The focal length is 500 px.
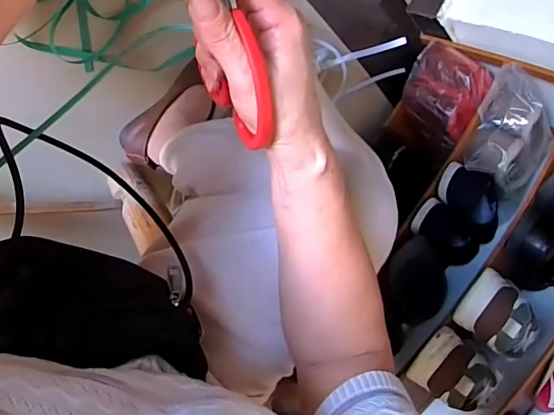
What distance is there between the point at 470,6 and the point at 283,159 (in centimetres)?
72.6

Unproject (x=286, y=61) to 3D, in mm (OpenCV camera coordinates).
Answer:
(7, -80, 273)

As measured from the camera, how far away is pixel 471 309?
68.1 centimetres

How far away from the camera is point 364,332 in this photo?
36.4cm

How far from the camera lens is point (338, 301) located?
352mm

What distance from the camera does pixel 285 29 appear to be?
0.28 metres

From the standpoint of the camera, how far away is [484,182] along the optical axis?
2.704 ft

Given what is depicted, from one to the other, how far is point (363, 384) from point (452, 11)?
0.76 metres

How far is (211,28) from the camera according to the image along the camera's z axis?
0.25m

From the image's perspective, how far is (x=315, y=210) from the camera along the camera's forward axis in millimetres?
325

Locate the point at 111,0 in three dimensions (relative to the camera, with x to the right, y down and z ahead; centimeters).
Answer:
(-21.6, -28.0, 60.3)

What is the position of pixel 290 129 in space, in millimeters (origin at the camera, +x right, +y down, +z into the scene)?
(8, -44, 289)

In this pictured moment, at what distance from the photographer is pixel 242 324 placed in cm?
42.0

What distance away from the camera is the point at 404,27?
0.98 meters
